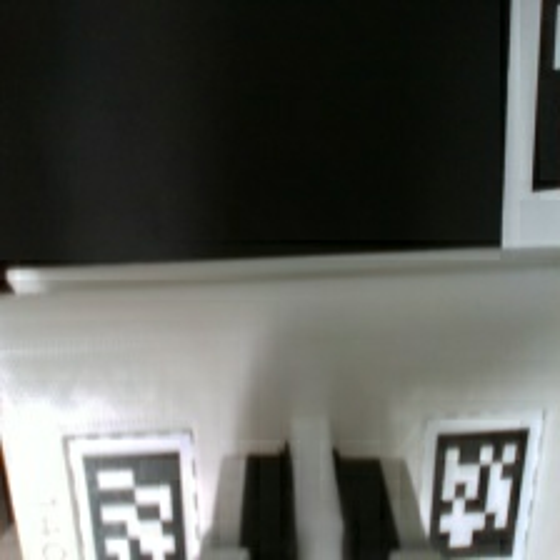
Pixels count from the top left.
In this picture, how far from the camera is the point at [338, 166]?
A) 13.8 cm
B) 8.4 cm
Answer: A)
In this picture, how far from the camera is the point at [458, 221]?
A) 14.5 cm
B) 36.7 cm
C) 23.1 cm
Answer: A)
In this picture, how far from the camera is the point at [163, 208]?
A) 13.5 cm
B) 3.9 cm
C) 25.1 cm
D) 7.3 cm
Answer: A)
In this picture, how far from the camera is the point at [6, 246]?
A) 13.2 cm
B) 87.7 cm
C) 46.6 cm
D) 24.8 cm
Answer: A)
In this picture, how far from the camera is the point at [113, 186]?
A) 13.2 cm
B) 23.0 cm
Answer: A)
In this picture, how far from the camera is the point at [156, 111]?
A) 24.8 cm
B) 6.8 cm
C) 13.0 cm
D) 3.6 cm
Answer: C)
